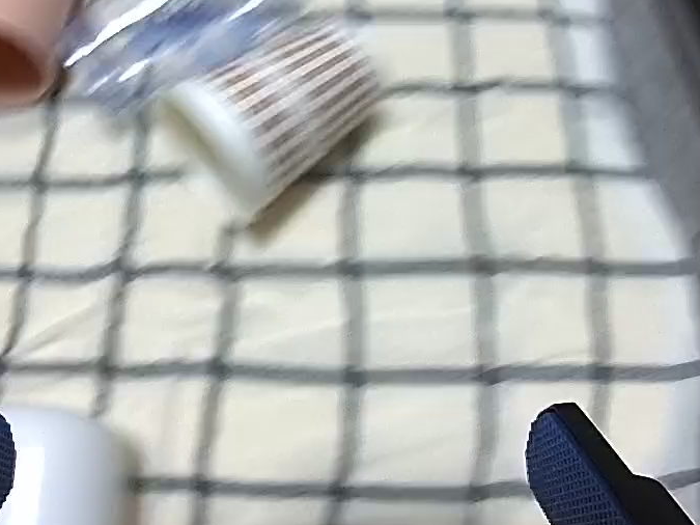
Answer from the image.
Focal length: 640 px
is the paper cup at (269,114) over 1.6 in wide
Yes
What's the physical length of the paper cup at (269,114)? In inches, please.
~4 in
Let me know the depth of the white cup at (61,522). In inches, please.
~8 in
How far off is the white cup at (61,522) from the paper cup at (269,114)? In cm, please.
~18 cm
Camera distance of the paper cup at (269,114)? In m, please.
~0.26 m
